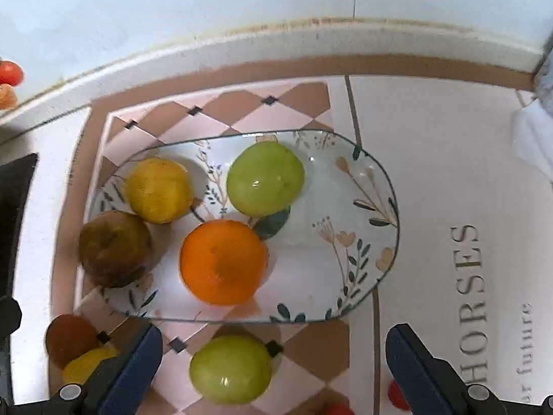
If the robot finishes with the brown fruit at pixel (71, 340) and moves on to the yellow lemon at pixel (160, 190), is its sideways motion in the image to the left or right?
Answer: right
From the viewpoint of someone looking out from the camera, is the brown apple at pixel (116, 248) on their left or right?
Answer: left
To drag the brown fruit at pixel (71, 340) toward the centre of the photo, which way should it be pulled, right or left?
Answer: right
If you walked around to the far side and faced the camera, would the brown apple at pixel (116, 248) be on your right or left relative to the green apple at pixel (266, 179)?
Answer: right
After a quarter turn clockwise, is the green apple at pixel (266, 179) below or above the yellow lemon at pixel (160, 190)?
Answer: below
